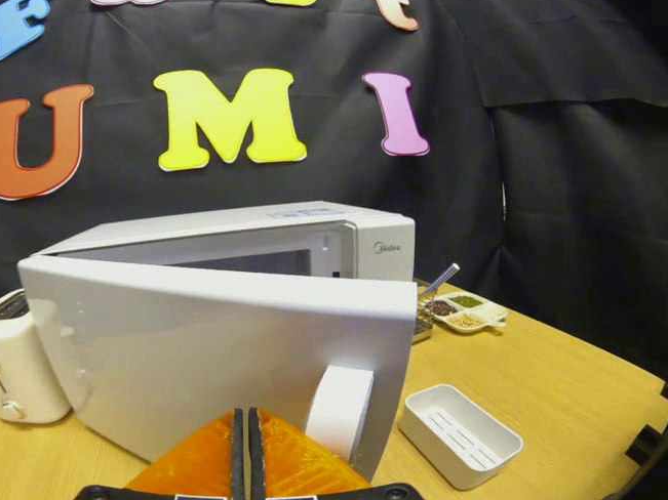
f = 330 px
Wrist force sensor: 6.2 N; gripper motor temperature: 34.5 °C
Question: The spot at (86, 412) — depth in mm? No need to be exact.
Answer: Approximately 220 mm

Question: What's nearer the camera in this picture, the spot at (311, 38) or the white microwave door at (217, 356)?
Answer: The white microwave door at (217, 356)

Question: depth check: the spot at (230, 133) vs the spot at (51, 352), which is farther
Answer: The spot at (230, 133)

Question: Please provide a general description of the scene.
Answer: A white microwave with its door partly open stands on a light wooden table, with a white appliance to its left and a small white container to its right. Behind the table hangs a dark cloth backdrop decorated with large colourful letters. The gripper's orange fingers are visible at the bottom of the view.

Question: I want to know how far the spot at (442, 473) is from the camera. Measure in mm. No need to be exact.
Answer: Approximately 227 mm

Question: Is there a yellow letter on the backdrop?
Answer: Yes, there is.

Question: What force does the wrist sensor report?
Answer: The wrist force sensor reports 6.2 N.

